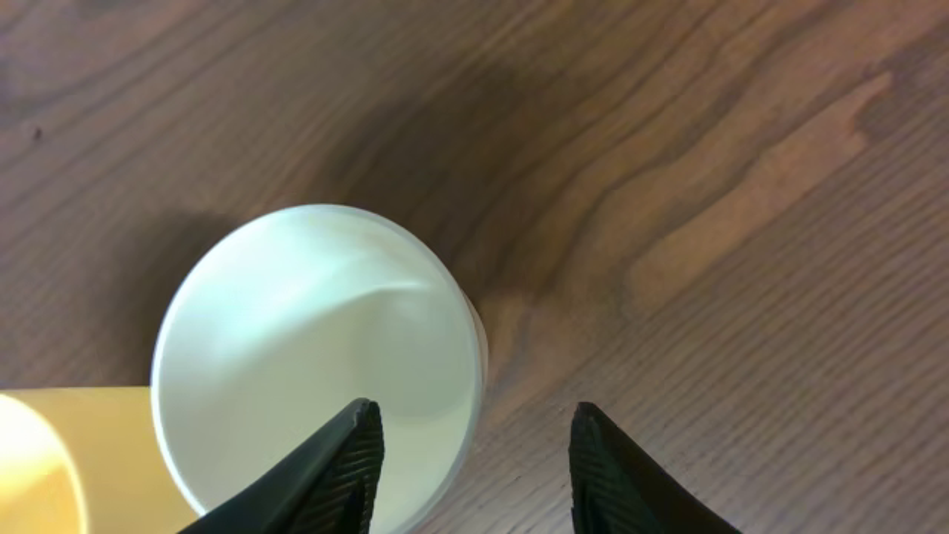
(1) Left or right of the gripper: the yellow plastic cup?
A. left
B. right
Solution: A
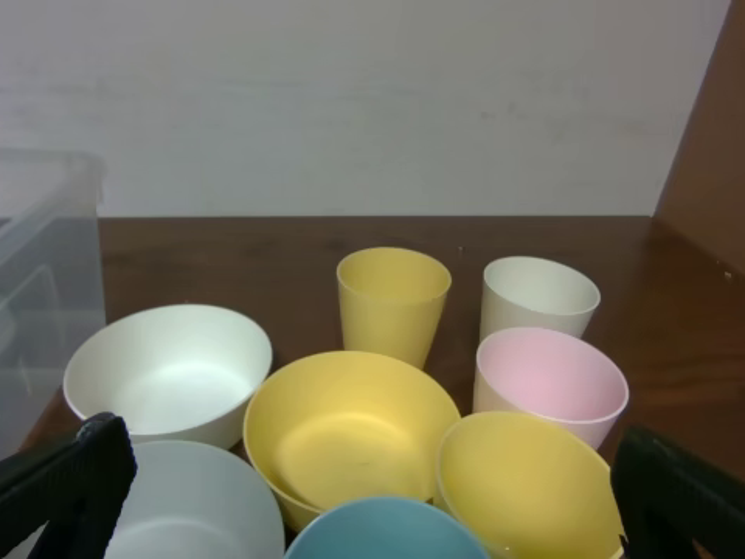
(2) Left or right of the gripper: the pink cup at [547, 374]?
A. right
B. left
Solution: A
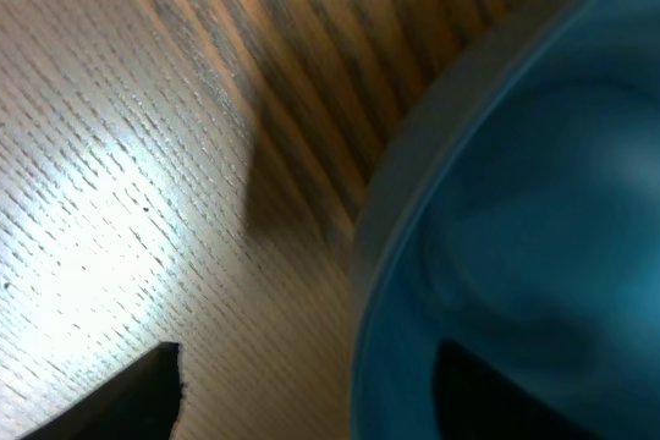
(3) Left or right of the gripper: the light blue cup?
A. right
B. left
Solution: A
